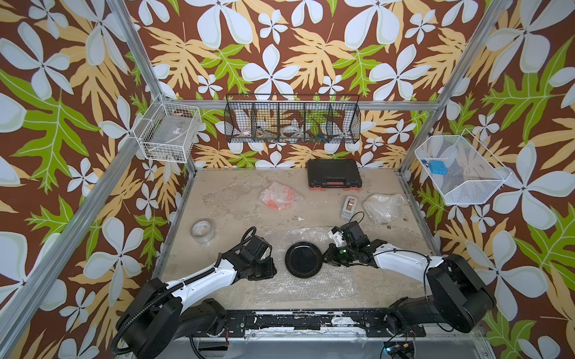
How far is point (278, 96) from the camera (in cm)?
94.1
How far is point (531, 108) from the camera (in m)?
0.598
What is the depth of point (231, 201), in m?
1.092
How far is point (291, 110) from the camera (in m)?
0.952
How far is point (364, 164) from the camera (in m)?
1.250
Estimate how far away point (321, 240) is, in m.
0.946
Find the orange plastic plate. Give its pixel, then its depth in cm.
(280, 198), 103.8 cm
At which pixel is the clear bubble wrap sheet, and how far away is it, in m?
(278, 196), 1.053 m
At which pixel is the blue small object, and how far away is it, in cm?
(437, 167), 87.2 cm
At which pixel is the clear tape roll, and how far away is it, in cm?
(202, 232), 98.3 cm
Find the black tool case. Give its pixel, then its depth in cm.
(323, 174), 117.6 cm
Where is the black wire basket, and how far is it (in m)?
(253, 118), 0.981 m
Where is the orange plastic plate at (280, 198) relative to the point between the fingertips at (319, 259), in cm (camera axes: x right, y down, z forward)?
-15.8, -23.6, 16.8
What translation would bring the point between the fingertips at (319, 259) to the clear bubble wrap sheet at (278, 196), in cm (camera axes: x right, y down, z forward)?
-17.1, -24.7, 18.3
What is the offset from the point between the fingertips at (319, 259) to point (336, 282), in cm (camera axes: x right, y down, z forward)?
6.3, 8.5, -1.9
